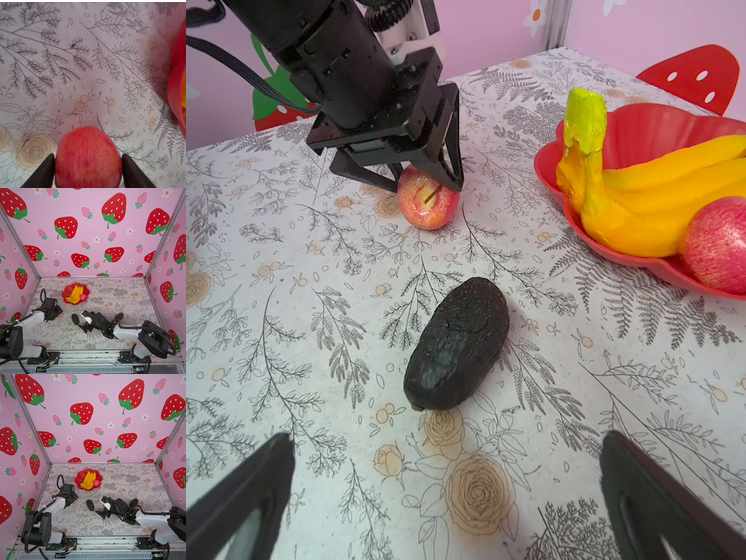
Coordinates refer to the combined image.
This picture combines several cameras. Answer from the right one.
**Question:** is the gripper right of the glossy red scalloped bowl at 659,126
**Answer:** No.

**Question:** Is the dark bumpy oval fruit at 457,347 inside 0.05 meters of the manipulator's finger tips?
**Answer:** No.

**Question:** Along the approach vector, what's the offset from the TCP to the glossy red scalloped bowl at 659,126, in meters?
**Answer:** 0.321 meters.

